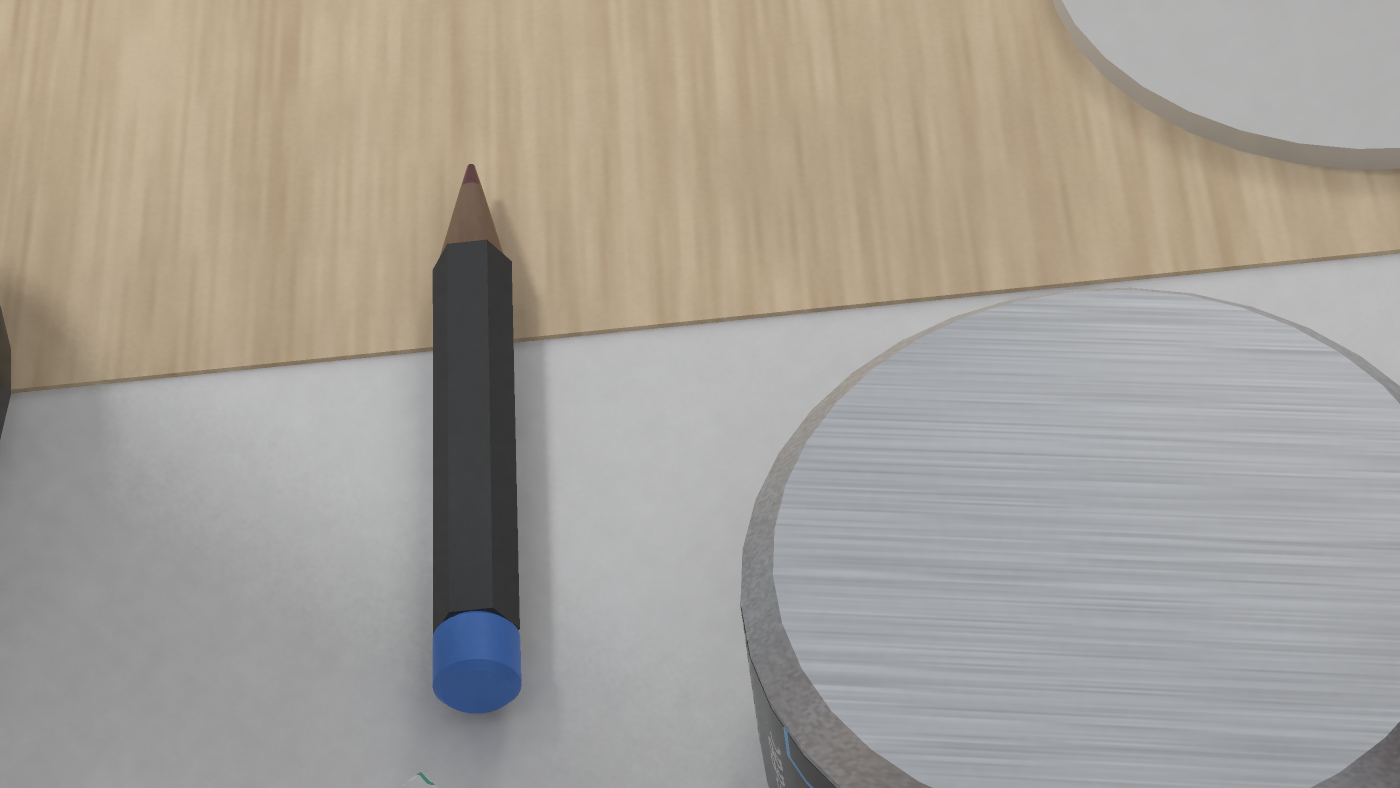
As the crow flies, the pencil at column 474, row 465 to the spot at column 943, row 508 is 7.1 centimeters.
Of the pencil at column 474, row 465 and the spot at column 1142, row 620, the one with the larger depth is the pencil at column 474, row 465.
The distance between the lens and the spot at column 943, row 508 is 37.7 centimeters.
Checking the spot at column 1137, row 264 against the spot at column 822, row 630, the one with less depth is the spot at column 822, row 630.
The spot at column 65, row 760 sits 40.9 centimeters from the camera.
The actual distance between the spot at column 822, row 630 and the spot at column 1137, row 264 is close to 10.0 centimeters.
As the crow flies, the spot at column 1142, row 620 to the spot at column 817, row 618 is 3.6 centimeters.
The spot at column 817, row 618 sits 36.8 centimeters from the camera.
